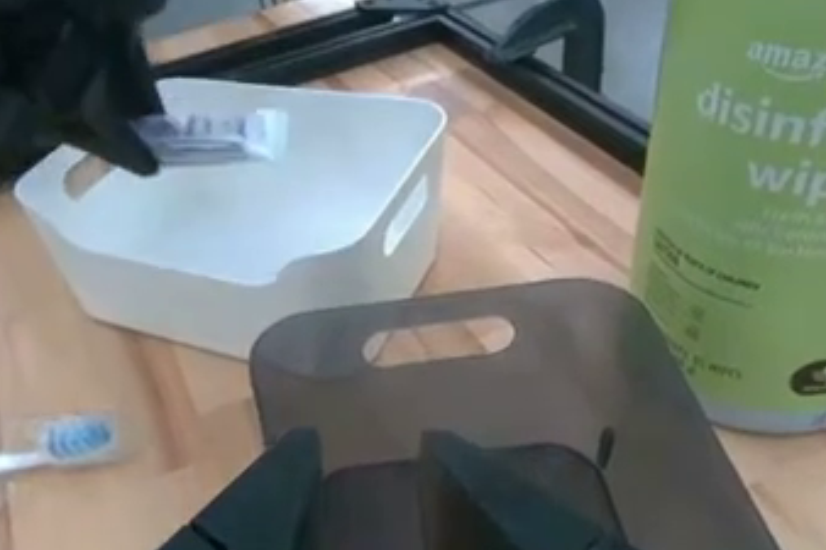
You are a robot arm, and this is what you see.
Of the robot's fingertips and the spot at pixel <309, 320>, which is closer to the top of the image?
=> The spot at pixel <309, 320> is closer to the top edge than the robot's fingertips.
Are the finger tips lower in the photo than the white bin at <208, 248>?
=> Yes.
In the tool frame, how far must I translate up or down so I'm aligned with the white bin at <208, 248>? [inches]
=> It's 2.7 inches down.
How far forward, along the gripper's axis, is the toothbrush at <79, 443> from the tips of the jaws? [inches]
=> It's 8.5 inches.
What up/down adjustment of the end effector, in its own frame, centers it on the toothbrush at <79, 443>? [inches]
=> Shift 4.7 inches down.
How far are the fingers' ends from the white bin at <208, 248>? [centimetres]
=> It measures 37.6 centimetres.
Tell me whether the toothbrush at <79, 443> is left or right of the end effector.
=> Left, judging by the image.
